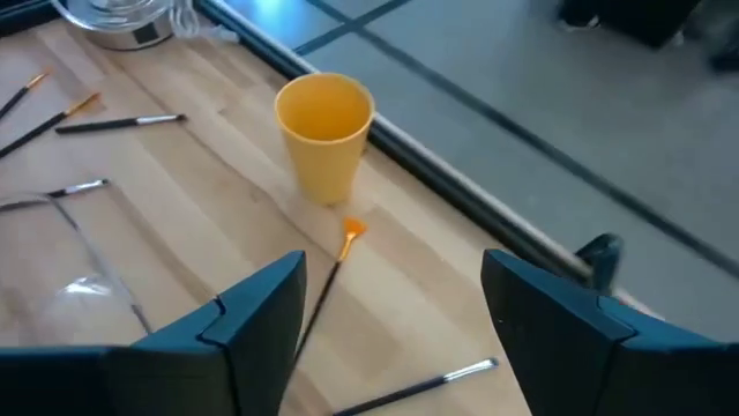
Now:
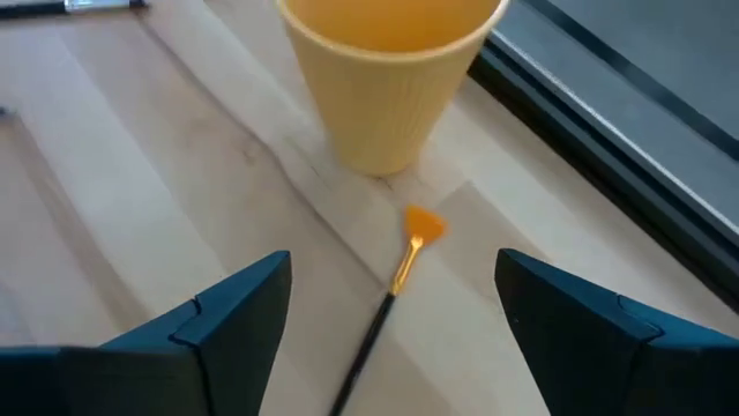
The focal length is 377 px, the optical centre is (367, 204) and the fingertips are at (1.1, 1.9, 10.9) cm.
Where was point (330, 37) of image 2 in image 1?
[301, 134]
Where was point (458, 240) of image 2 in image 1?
[374, 233]
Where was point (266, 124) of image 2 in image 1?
[264, 180]
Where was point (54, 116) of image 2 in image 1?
[136, 182]
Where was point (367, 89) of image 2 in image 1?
[320, 156]
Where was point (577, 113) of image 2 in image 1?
[429, 164]
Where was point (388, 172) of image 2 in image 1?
[334, 201]
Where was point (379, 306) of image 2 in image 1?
[331, 268]
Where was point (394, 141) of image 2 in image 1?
[334, 181]
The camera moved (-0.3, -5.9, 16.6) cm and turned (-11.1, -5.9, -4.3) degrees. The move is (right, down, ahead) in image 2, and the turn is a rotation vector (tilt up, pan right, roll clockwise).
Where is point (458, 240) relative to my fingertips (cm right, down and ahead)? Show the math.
Match in image 1: (374, 233)
Lens distortion: small
With the camera's turn undone = (374, 233) rotated by (11.1, 5.9, 4.3) degrees = (414, 162)
Shift in y = 162 − 240 = -78 px
Pixels from centre = 162 − 204 = -42 px
Depth = (focal length × move down − pixels from centre × move ahead) ÷ shift = (377 × (-5.9) − (-42) × 16.6) ÷ (-78) = (-2224.3 − (-697.2)) ÷ (-78) = -1527.1 ÷ (-78) = 19.6 cm
Right of the camera = (x − centre x) × depth ÷ focal length = (458 − 367) × 19.6 ÷ 377 = 4.7 cm
Down from the camera = (y − centre y) × depth ÷ focal length = (240 − 204) × 19.6 ÷ 377 = 1.9 cm
From the fingertips = (right, down, depth) − fingertips = (4.7, 1.9, 19.6) − (1.1, 1.9, 10.9) = (3.6, 0.0, 8.7) cm
Would the fingertips close on that exact spot? no
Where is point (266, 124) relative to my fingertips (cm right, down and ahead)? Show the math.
Match in image 1: (264, 180)
Lens distortion: small
With the camera's turn undone = (264, 180) rotated by (11.1, 5.9, 4.3) degrees = (307, 100)
Shift in x = 307 − 266 = 41 px
Pixels from centre = 307 − 367 = -60 px
Depth = (focal length × move right − pixels from centre × move ahead) ÷ shift = (377 × (-0.3) − (-60) × 16.6) ÷ 41 = (-113.1 − (-996)) ÷ 41 = 882.9 ÷ 41 = 21.5 cm
Right of the camera = (x − centre x) × depth ÷ focal length = (266 − 367) × 21.5 ÷ 377 = -5.8 cm
Down from the camera = (y − centre y) × depth ÷ focal length = (124 − 204) × 21.5 ÷ 377 = -4.6 cm
From the fingertips = (right, down, depth) − fingertips = (-5.8, -4.6, 21.5) − (1.1, 1.9, 10.9) = (-6.9, -6.5, 10.6) cm
Would the fingertips close on that exact spot? no
